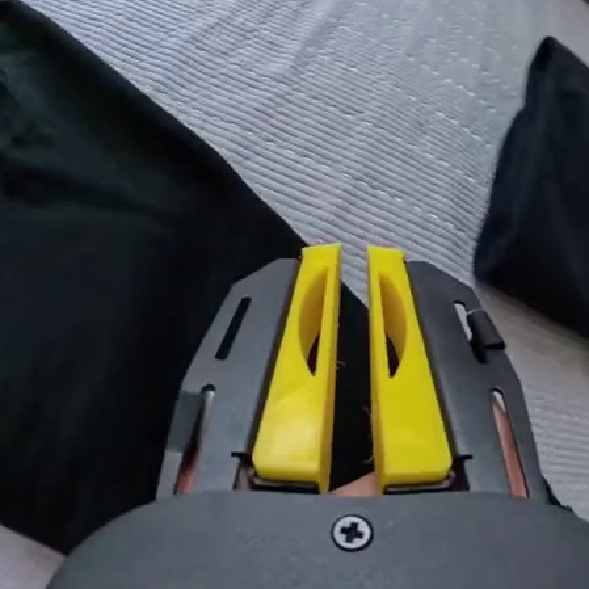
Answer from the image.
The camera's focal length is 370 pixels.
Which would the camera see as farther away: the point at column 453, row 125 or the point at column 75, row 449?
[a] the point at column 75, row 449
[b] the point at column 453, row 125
[b] the point at column 453, row 125
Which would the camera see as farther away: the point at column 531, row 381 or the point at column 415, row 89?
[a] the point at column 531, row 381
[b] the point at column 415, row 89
[b] the point at column 415, row 89
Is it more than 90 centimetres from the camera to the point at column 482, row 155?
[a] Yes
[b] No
[b] No
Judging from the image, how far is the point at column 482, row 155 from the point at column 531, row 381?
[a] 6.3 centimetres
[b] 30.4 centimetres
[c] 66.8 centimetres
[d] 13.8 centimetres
[b] 30.4 centimetres
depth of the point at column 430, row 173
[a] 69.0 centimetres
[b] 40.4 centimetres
[b] 40.4 centimetres
